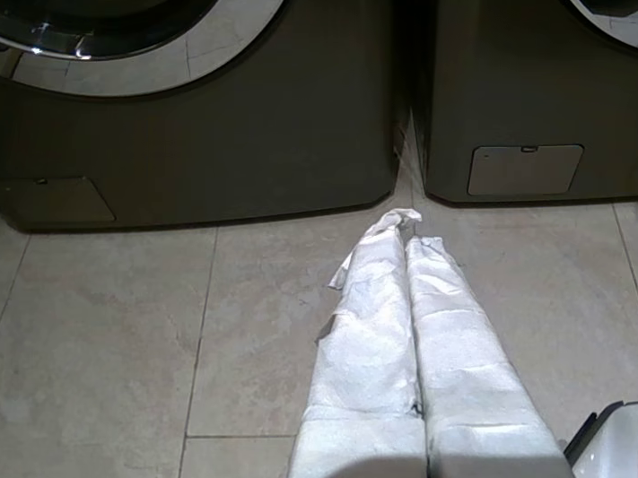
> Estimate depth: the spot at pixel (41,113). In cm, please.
81.9 cm
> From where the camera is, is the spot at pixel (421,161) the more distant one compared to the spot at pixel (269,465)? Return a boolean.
True
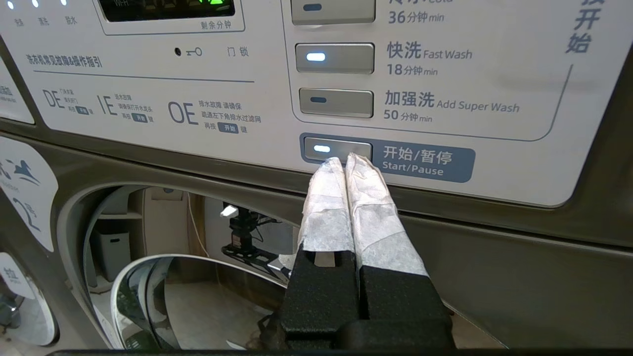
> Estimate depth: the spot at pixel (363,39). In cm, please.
10.9 cm
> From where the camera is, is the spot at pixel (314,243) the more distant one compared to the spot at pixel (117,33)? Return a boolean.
False
